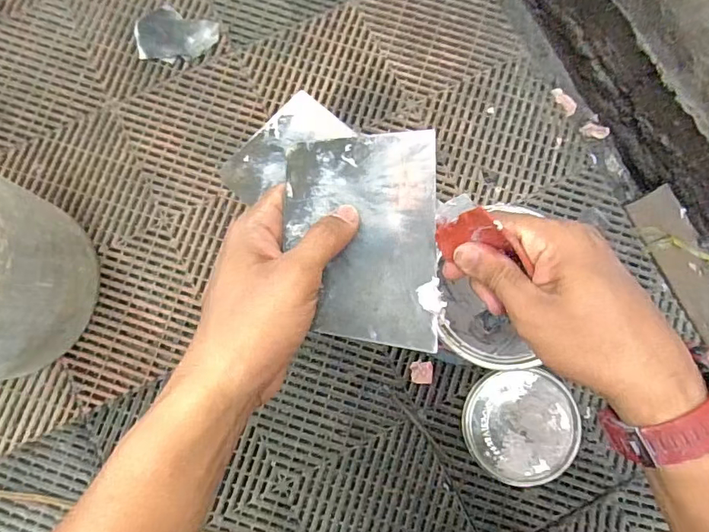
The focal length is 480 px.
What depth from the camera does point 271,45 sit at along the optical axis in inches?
29.07

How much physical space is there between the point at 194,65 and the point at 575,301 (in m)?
0.680

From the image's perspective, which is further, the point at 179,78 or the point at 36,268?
the point at 179,78

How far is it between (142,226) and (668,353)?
0.657 metres

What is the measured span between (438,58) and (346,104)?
0.522ft

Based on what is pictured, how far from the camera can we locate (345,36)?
0.739 m

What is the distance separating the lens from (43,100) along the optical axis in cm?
71.8

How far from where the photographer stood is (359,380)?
668mm

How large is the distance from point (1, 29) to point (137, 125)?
25.7 cm

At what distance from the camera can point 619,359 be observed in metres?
0.245

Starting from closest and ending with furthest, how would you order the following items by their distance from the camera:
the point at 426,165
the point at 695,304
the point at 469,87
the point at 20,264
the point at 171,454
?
the point at 171,454 < the point at 426,165 < the point at 20,264 < the point at 469,87 < the point at 695,304

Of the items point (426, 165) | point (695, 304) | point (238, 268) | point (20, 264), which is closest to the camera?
point (238, 268)

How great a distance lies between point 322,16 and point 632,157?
2.053 feet

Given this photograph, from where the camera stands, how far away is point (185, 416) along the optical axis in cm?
23.6

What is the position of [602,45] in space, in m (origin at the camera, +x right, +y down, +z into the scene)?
(0.439, -0.390, 0.845)

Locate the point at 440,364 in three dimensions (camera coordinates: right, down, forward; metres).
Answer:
(0.120, 0.138, 0.672)

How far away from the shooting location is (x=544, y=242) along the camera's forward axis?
0.269m

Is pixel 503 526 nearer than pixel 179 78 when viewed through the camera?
Yes

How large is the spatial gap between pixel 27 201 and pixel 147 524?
1.557 feet

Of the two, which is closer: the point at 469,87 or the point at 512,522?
the point at 512,522

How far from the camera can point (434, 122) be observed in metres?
0.715

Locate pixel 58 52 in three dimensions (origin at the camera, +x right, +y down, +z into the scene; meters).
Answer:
(-0.451, -0.325, 0.728)

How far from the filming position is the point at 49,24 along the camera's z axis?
2.393 feet
